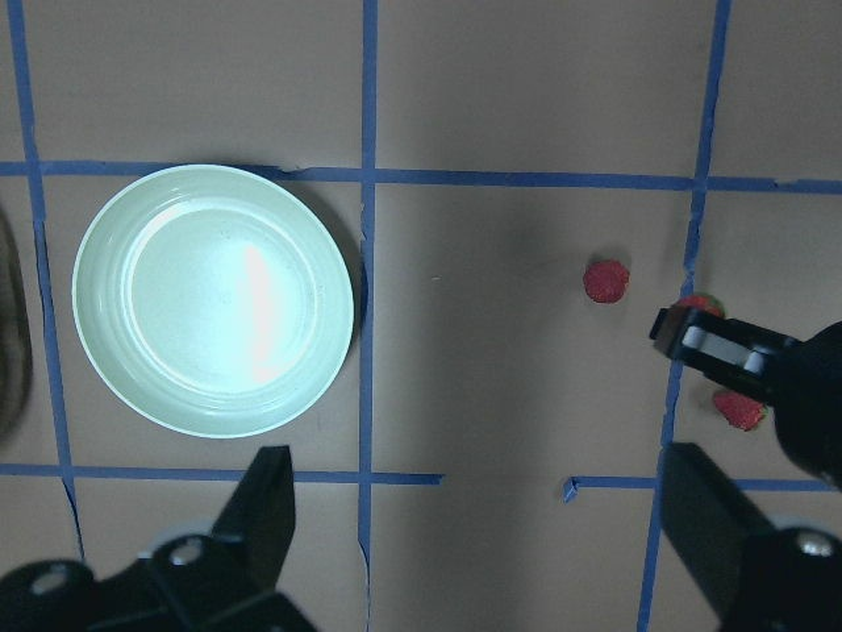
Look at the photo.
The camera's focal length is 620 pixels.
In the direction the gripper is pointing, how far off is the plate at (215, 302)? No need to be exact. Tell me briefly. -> Along the tool axis, the plate at (215, 302) sits beyond the tool tip by 289 millimetres.
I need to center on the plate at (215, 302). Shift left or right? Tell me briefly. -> The side of the gripper that the plate at (215, 302) is on is the left.
